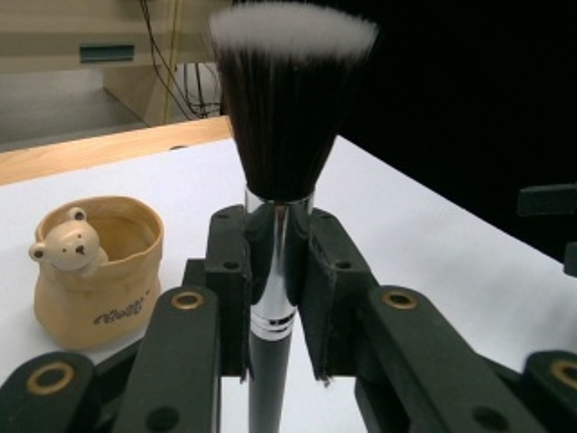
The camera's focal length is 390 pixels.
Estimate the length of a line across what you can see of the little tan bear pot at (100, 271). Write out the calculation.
Physical size: about 10.1 cm
Edge pixels: (92, 197), (106, 346)
Size in the image = sqrt((106 - 92)^2 + (346 - 197)^2) = 150 px
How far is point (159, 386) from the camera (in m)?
0.05
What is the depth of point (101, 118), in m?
1.84
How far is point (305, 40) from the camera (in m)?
0.06
